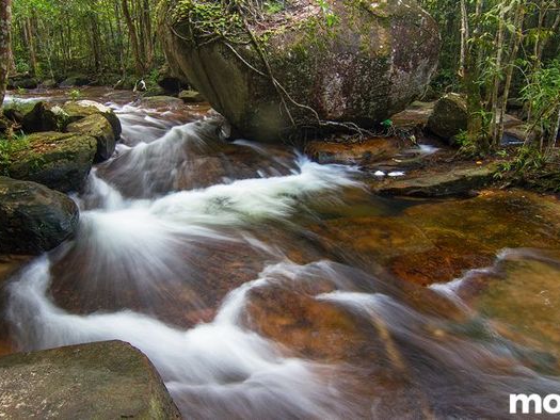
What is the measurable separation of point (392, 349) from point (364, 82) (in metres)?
5.62

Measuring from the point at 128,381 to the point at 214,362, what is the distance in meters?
1.30

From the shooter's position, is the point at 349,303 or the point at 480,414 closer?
the point at 480,414

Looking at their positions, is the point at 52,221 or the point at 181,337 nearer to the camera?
the point at 181,337

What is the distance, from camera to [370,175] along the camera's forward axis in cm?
748

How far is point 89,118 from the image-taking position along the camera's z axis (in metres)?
7.51

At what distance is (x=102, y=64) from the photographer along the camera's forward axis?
2153cm

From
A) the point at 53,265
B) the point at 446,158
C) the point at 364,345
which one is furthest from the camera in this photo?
the point at 446,158

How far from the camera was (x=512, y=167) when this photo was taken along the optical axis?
6691mm

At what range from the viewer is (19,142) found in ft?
19.2

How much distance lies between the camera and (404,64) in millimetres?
8023

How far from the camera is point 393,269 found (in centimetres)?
449

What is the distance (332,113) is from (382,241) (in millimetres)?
3677

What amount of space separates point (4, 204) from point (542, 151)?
7530mm

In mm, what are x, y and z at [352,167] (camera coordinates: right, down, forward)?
(1301, -763, 7873)

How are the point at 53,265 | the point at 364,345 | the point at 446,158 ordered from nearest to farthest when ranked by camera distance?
the point at 364,345 < the point at 53,265 < the point at 446,158

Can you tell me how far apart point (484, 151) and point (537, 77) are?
1707 mm

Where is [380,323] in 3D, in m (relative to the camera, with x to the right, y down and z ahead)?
(0.85, 0.97, 3.73)

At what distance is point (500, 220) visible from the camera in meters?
5.56

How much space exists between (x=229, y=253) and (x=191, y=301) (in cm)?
97

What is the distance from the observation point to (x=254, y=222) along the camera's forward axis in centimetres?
568

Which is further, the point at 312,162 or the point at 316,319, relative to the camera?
the point at 312,162

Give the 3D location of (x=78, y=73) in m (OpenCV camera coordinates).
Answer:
(-10.75, -7.31, 22.09)
